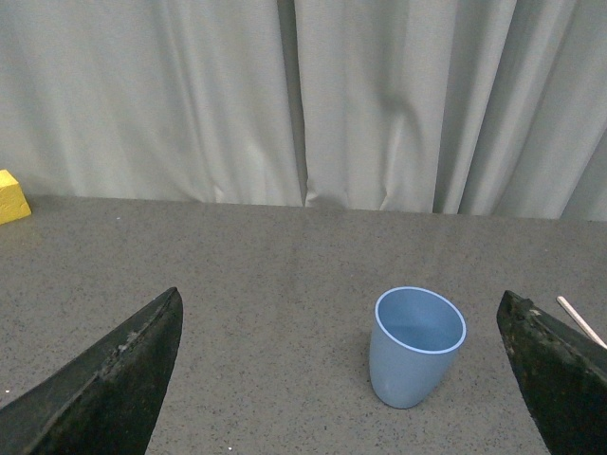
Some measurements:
Estimate how far the blue cup at pixel [418, 336] sits to the left or right of the gripper tips. I need it in cm.
10.5 centimetres right.
I need the approach-axis distance from the fingertips to the blue cup at pixel [418, 336]. I need it in cm.
19.6 centimetres.
